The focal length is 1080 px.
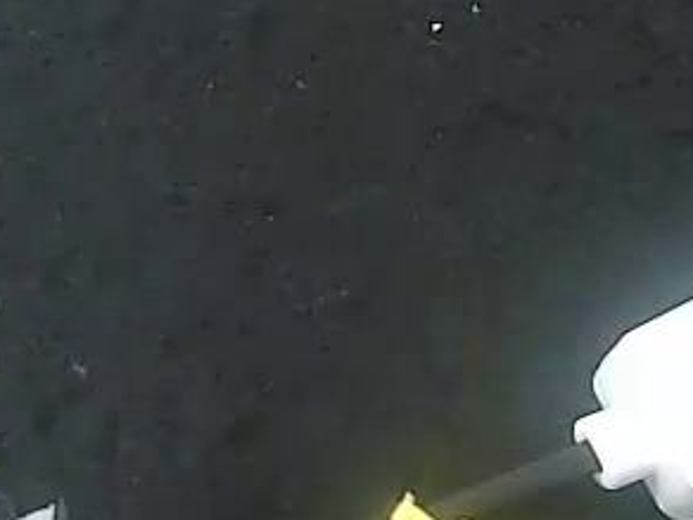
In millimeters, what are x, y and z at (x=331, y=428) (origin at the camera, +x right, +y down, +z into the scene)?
(-2, 28, 180)

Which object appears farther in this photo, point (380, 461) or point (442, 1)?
point (442, 1)

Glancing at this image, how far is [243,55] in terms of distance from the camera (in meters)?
0.218

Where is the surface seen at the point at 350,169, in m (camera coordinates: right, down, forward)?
(0.000, -0.017, 0.206)

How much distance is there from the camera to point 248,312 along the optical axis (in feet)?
0.622

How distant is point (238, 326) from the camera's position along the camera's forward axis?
18.8cm

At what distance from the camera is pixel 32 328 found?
0.185 metres

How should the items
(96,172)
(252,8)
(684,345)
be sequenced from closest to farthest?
1. (684,345)
2. (96,172)
3. (252,8)

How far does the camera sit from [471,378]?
0.186 metres

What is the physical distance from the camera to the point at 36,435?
6.90 inches

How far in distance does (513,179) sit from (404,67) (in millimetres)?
32

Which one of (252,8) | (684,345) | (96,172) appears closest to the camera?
(684,345)

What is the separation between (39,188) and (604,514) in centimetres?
11.4

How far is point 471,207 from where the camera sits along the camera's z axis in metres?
0.203

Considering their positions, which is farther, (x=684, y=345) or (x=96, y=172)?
(x=96, y=172)

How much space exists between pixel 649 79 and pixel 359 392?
0.279 feet

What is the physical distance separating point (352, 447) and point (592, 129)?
0.077m

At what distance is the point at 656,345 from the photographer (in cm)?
16.9

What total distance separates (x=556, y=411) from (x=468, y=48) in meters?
0.076

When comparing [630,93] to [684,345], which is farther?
[630,93]

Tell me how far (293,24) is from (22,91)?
56 mm

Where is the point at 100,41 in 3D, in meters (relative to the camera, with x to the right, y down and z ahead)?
(-0.050, -0.044, 0.219)

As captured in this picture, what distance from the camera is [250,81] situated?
215 mm
